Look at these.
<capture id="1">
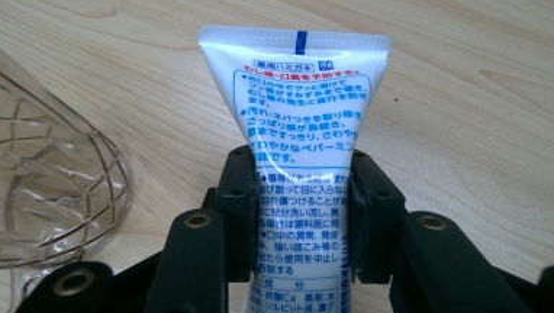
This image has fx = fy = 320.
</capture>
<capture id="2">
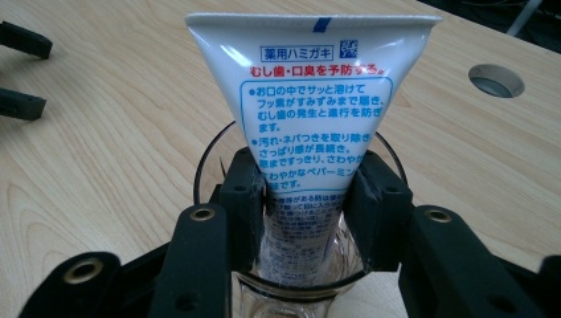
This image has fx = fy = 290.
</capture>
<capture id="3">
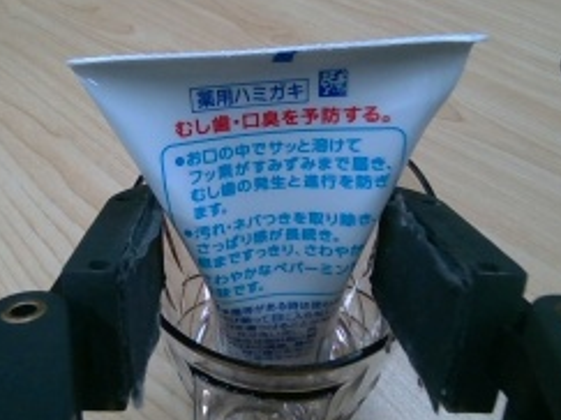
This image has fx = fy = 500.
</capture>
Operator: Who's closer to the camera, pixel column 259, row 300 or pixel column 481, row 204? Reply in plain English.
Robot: Going with pixel column 259, row 300.
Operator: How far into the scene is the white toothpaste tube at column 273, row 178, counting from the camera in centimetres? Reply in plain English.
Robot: Close to 7.4 cm.
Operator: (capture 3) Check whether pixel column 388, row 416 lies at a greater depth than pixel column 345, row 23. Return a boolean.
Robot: False
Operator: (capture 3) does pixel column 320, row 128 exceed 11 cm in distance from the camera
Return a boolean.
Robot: False
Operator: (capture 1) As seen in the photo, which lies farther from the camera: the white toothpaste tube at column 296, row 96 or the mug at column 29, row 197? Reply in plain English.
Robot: The mug sits farther back.
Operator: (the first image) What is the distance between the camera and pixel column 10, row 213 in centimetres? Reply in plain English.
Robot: I'd say 15.8 cm.
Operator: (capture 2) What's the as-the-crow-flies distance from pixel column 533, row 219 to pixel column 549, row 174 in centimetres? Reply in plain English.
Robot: About 4.7 cm.
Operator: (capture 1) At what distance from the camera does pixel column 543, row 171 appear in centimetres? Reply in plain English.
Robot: Close to 15.9 cm.
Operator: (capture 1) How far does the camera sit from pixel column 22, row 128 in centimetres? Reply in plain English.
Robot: The camera is 17.4 cm from pixel column 22, row 128.
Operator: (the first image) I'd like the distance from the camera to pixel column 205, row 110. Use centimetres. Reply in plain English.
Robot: It's roughly 17.7 cm from the lens.
